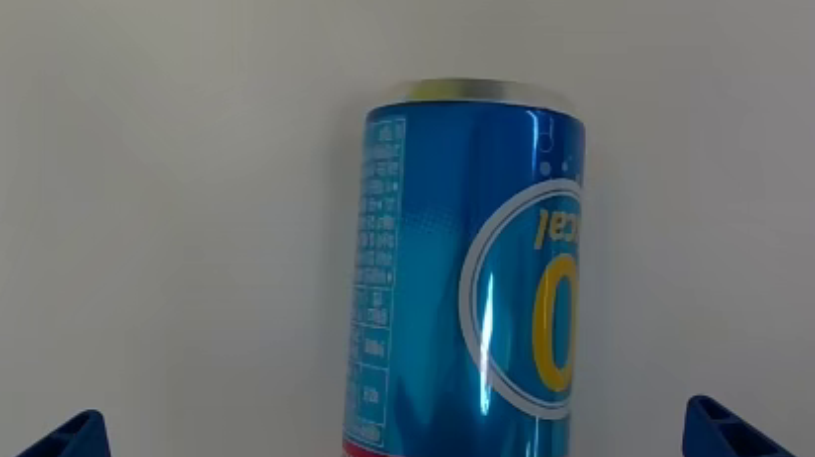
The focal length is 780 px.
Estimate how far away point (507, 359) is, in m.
0.161
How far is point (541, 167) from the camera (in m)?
0.166
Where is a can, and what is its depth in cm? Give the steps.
Pixel: (455, 432)
Opposite edges: (346, 397), (567, 410)
Span in the image = √((567 − 346)² + (410 − 397)²) = 221 px
Actual span ≈ 4.9 cm
Distance from the camera = focal length × actual span ÷ span in the image = 780 × 4.9 ÷ 221 = 17.3 cm
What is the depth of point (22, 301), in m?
0.207
